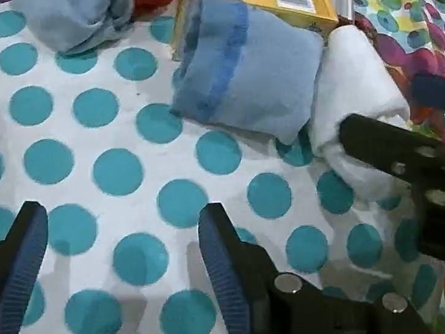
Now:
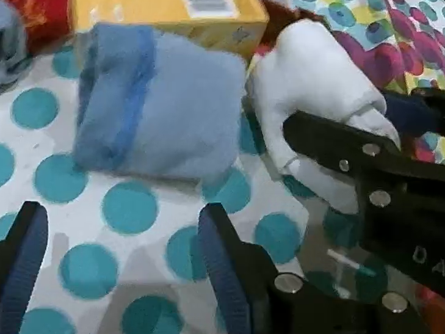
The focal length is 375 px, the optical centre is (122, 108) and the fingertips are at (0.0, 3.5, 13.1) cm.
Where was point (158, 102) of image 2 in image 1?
[248, 65]
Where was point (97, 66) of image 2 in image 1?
[200, 30]
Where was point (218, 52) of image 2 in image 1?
[302, 29]
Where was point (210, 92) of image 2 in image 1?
[292, 61]
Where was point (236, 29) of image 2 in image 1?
[311, 22]
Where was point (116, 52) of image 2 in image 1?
[216, 20]
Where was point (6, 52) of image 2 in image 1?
[114, 13]
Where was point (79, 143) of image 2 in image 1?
[180, 93]
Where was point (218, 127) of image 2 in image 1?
[295, 91]
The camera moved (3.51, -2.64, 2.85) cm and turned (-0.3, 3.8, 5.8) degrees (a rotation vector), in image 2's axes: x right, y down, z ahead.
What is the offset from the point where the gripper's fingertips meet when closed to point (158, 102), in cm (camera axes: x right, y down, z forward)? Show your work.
Match in image 1: (248, 65)
Lens distortion: too large to triangulate
Depth ≈ 13.8 cm
Right of the camera = (x - centre x) * depth / focal length = (158 - 122) * 13.8 / 375 = 1.3 cm
Down from the camera = (y - centre y) * depth / focal length = (102 - 108) * 13.8 / 375 = -0.2 cm
From the fingertips = (right, down, depth) - fingertips = (1.3, -0.2, 13.8) - (0.0, 3.5, 13.1) = (1.3, -3.7, 0.7) cm
Between the fingers? no
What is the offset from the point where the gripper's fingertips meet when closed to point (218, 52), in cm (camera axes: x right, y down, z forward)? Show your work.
Match in image 1: (302, 29)
Lens distortion: too large to triangulate
Depth ≈ 14.7 cm
Right of the camera = (x - centre x) * depth / focal length = (218 - 122) * 14.7 / 375 = 3.8 cm
Down from the camera = (y - centre y) * depth / focal length = (52 - 108) * 14.7 / 375 = -2.2 cm
From the fingertips = (right, down, depth) - fingertips = (3.8, -2.2, 14.7) - (0.0, 3.5, 13.1) = (3.8, -5.7, 1.6) cm
Between the fingers? no
